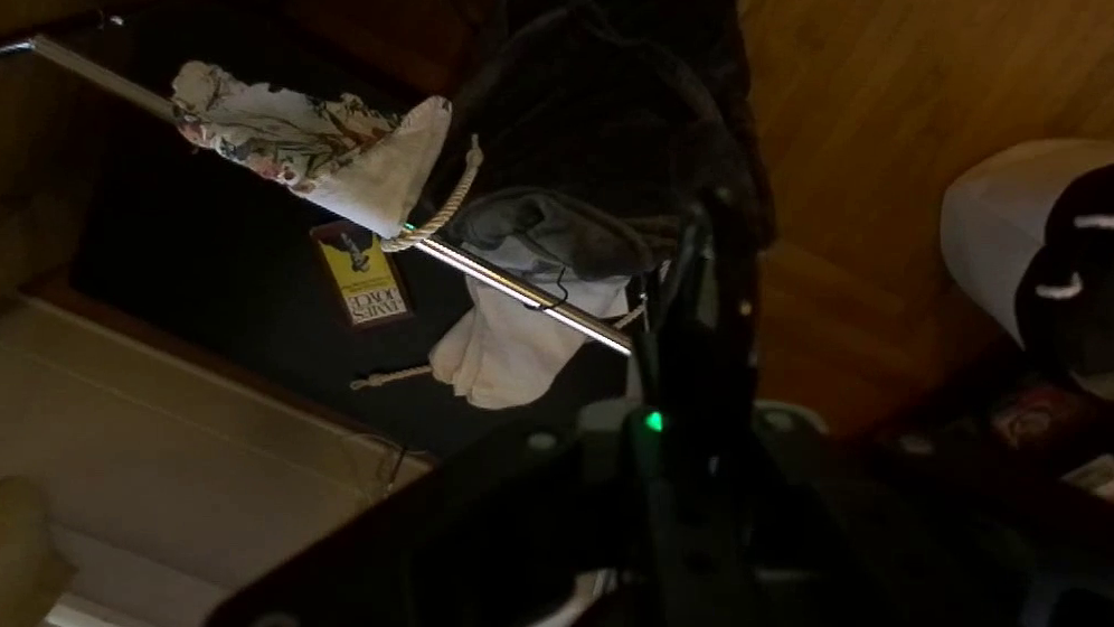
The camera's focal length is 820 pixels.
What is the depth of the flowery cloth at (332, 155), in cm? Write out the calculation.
True span ~ 25.7 cm
Opposite edges: (182, 133), (431, 170)
Span in pixels = sqrt((431 - 182)**2 + (170 - 133)**2) = 252 px
Distance from the camera = focal length * true span / span in pixels = 820 * 25.7 / 252 = 83.6 cm
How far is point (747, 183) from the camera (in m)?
1.06
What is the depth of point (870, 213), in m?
1.73
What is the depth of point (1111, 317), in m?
1.40
